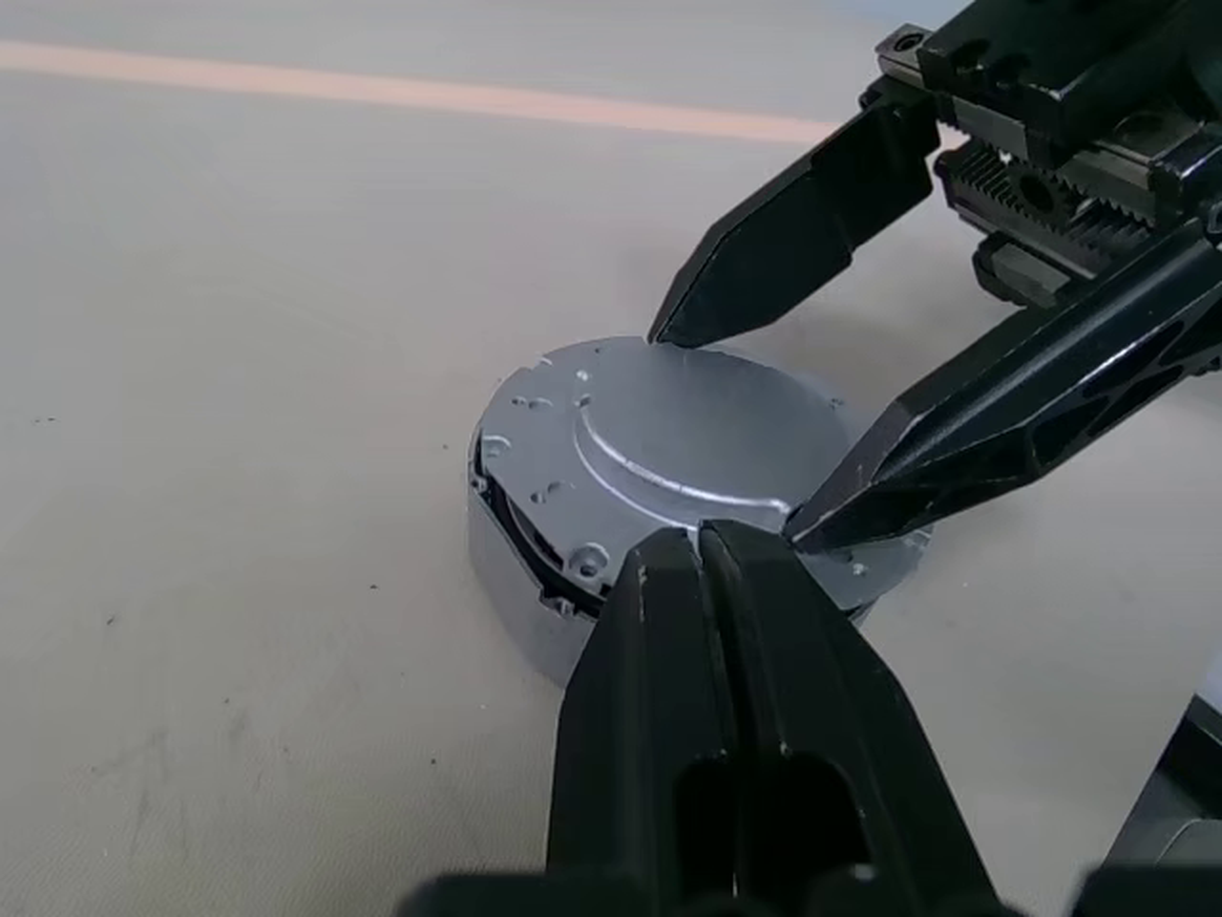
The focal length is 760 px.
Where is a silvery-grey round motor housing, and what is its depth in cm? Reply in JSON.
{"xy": [608, 444], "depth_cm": 13.4}
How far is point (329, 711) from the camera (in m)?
0.134
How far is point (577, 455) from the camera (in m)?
0.134
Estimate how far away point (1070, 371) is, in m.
0.106
